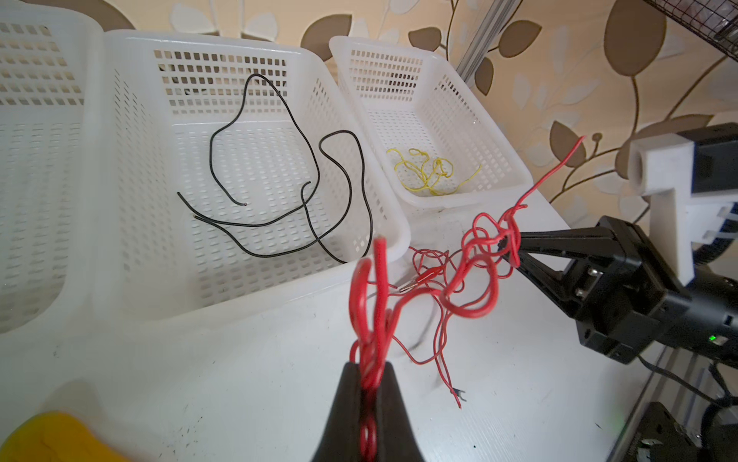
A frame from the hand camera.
distance camera the spot at pixel (316, 362)
Measure in centimeters.
=> 28.7
From where the camera stands, is the spot at pixel (300, 65) or the spot at pixel (662, 123) closer?
=> spot at pixel (300, 65)
Please report the distance between the lens and the spot at pixel (593, 26). Measure in centimeters.
=> 50.9
